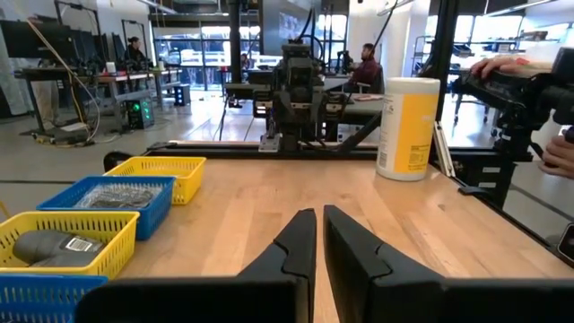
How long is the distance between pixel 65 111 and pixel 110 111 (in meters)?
0.55

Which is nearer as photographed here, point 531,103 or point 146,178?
point 146,178

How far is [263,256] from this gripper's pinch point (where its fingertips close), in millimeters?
45

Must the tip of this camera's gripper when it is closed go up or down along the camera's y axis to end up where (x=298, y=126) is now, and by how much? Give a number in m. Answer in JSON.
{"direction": "up", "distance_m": 0.118}

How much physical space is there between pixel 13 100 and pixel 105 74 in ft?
5.73

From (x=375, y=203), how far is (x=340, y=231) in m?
0.46

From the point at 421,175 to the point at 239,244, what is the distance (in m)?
0.42

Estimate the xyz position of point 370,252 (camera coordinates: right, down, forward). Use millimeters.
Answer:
(19, 21, 69)

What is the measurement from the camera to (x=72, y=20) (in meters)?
3.87

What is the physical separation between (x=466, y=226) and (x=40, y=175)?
328.2 cm

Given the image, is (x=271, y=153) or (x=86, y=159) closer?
(x=271, y=153)

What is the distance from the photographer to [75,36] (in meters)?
3.53

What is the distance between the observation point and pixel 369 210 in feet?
1.62

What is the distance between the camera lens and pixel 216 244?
39.9cm

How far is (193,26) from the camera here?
175.33 inches

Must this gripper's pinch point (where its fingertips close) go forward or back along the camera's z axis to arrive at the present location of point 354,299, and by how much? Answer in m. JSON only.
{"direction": "back", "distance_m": 0.039}

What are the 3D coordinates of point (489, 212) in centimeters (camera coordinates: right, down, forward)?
(34.2, 8.0, 49.2)

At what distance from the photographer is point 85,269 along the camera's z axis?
27.3cm

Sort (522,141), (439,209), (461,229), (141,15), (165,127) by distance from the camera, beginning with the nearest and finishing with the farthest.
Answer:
(461,229)
(439,209)
(522,141)
(165,127)
(141,15)

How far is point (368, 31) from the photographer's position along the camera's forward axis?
3797 millimetres

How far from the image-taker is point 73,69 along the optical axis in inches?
136.59

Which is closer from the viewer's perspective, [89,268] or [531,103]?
[89,268]

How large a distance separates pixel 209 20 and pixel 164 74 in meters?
1.10

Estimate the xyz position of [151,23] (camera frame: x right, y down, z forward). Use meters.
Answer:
(-2.158, -2.207, 4.491)

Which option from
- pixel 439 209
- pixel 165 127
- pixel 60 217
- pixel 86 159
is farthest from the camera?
pixel 165 127

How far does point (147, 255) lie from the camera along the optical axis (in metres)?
0.38

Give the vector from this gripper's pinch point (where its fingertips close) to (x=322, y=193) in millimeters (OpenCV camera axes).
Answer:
(53, 35, 446)
